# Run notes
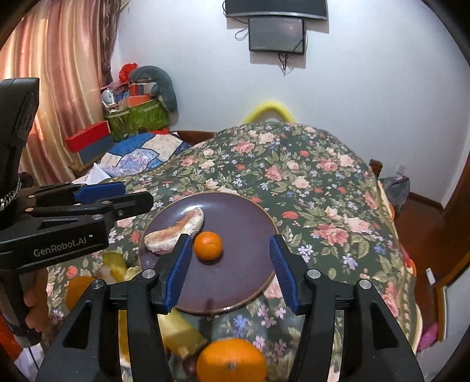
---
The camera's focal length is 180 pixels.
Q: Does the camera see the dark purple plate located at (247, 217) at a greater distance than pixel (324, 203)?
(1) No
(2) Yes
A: 1
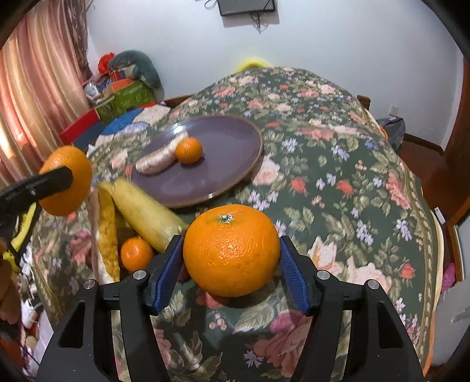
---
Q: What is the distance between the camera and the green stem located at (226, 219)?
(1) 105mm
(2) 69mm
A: 1
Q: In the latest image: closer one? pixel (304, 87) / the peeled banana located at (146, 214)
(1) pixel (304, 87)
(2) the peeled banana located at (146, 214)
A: 2
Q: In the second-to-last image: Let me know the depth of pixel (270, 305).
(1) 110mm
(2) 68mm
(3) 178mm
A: 3
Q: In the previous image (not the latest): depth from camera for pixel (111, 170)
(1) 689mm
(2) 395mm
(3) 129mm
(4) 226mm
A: 1
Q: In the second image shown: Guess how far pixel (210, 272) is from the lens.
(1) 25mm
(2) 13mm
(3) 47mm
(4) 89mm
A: 4
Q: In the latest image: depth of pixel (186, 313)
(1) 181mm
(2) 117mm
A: 2
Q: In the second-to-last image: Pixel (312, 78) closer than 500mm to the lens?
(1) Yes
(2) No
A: 2
